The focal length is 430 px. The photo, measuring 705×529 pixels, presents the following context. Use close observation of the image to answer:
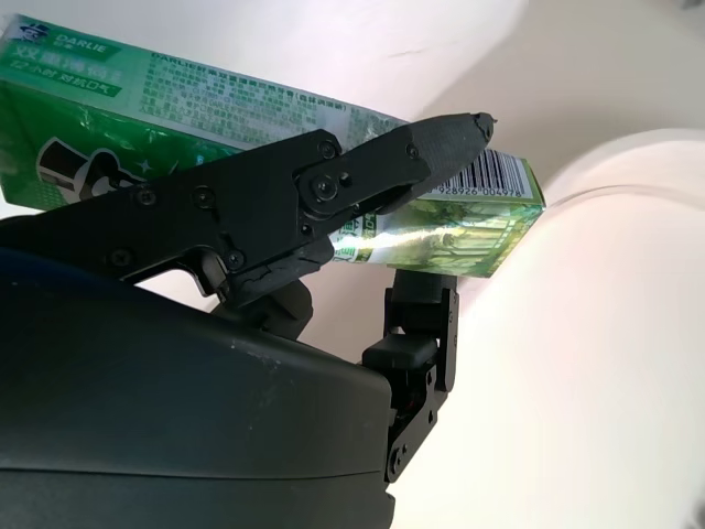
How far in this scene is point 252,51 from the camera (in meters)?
0.302

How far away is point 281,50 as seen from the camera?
32.0 cm

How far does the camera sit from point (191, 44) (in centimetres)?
26.4

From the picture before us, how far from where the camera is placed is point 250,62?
307 millimetres
